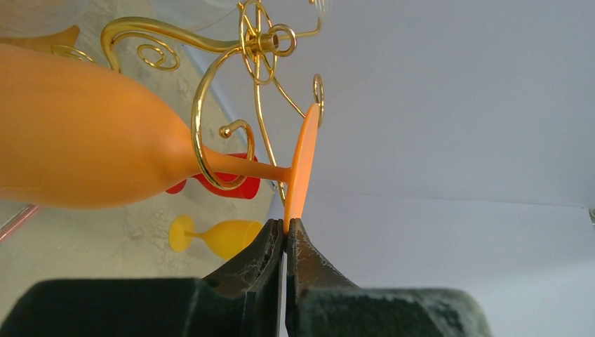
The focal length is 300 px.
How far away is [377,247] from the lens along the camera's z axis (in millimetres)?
913

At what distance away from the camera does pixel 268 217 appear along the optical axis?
1.025 meters

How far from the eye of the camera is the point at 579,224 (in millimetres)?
824

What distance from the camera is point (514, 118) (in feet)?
2.054

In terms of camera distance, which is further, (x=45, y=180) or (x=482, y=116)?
(x=482, y=116)

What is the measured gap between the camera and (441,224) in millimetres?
907

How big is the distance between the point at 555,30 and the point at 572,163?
0.399 meters

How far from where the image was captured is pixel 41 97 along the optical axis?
0.413ft

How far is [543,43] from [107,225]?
0.749 meters

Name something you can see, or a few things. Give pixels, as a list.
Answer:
- yellow wine glass (217,235)

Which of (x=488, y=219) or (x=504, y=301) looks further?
(x=488, y=219)

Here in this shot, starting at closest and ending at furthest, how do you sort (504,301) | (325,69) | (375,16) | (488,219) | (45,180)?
(45,180)
(375,16)
(325,69)
(504,301)
(488,219)

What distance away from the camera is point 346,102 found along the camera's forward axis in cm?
67.1

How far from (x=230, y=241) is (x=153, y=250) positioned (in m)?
0.143

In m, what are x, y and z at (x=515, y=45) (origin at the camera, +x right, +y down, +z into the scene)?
(0.356, -0.209, 0.497)

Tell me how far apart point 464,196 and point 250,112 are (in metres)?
0.682

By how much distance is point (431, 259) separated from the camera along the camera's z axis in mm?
859

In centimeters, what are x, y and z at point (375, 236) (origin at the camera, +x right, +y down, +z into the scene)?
(22.6, 20.2, 93.0)
